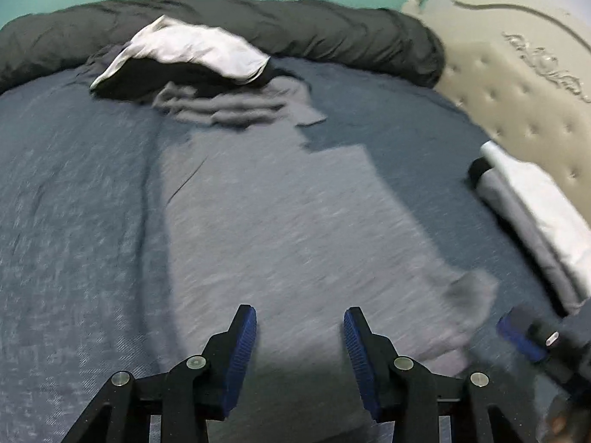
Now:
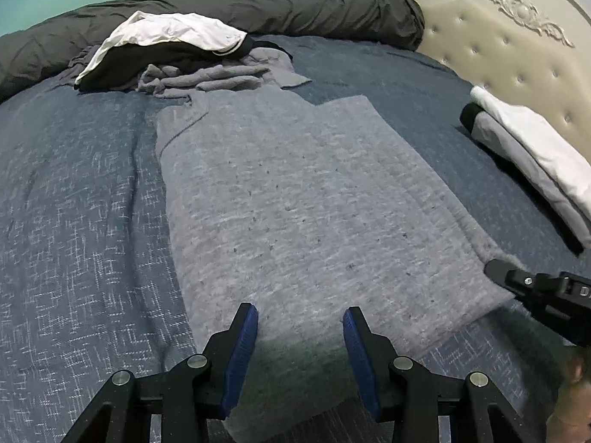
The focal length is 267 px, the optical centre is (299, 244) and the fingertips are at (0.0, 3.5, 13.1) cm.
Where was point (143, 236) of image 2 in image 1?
[150, 285]
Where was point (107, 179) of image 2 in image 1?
[116, 211]
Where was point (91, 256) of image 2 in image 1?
[100, 294]
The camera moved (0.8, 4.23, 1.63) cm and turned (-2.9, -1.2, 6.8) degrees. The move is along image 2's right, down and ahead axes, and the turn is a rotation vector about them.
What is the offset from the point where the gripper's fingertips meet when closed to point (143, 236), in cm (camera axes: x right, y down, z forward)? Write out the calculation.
In image 1: (150, 285)
Lens distortion: too large to triangulate
Depth by eye ≈ 18.2 cm
Right of the camera ≈ -12.2 cm
Down from the camera ≈ -0.6 cm
From the fingertips = (right, down, depth) − fingertips = (-12.2, -0.6, 18.2) − (0.0, 3.5, 13.1) = (-12.2, -4.1, 5.1) cm
Between the fingers? no
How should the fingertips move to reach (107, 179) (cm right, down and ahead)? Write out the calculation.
In image 1: (116, 211)
Lens distortion: too large to triangulate
Depth by eye ≈ 20.7 cm
Right of the camera ≈ -19.0 cm
Down from the camera ≈ -6.4 cm
From the fingertips = (right, down, depth) − fingertips = (-19.0, -6.4, 20.7) − (0.0, 3.5, 13.1) = (-19.0, -9.9, 7.6) cm
Between the fingers? no
